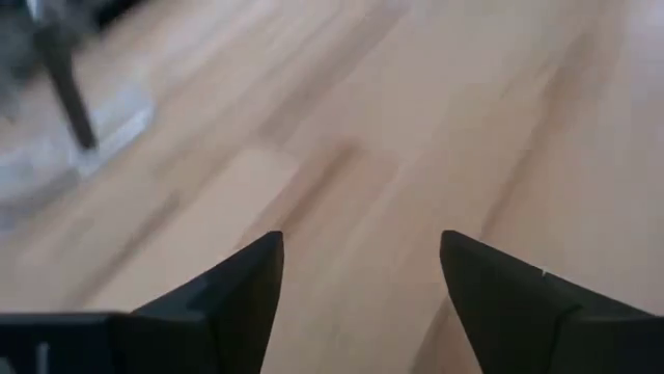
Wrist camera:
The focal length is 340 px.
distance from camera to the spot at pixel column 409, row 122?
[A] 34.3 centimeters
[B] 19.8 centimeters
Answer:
[B]
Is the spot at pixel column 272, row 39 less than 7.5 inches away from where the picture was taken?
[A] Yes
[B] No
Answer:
[B]
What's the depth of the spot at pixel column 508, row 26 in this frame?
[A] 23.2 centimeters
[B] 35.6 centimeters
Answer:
[A]
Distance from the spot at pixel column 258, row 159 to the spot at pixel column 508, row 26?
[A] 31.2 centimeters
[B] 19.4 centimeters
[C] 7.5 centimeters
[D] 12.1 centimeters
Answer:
[B]
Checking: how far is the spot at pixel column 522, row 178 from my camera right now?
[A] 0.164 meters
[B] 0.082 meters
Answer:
[A]
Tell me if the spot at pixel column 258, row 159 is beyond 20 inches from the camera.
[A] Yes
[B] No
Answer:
[B]
